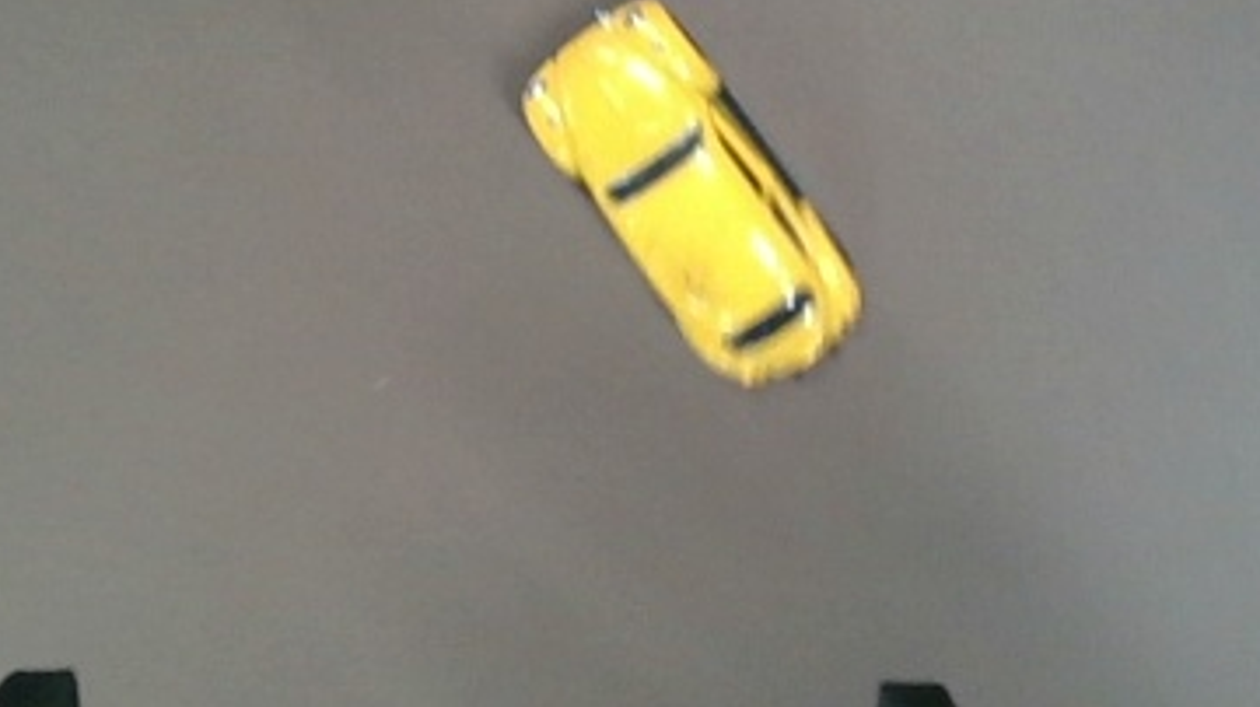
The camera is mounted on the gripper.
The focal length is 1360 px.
**Question:** Depth estimate for the car at x=691, y=190, please. Measure in meters.
**Answer:** 0.34 m

**Question:** how wide would u say the car at x=691, y=190 is
Measure in meters.
**Answer:** 0.05 m

**Question:** Length of the car at x=691, y=190 in meters?
**Answer:** 0.11 m

